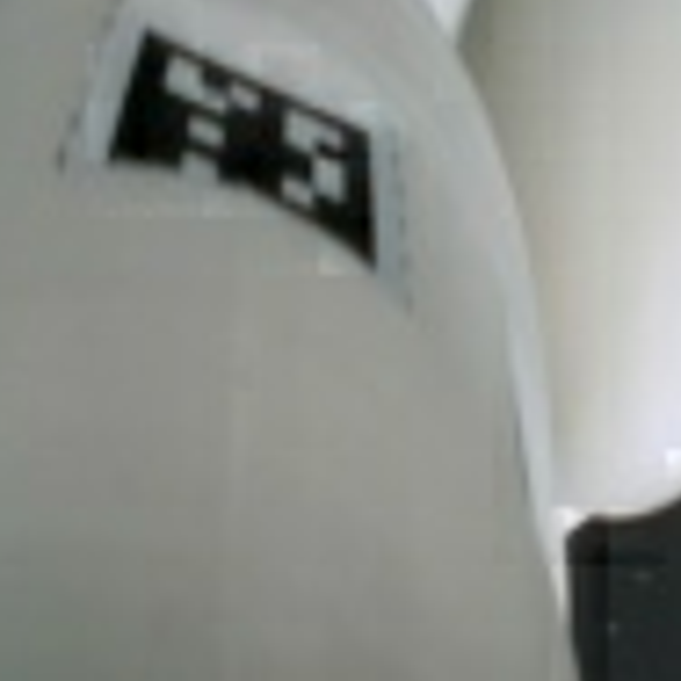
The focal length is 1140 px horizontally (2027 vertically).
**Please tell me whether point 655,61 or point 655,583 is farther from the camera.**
point 655,583

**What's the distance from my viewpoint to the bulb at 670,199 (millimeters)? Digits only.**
159

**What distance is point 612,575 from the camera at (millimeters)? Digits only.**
315

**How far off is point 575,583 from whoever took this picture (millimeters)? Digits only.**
315

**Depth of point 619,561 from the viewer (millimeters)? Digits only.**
315

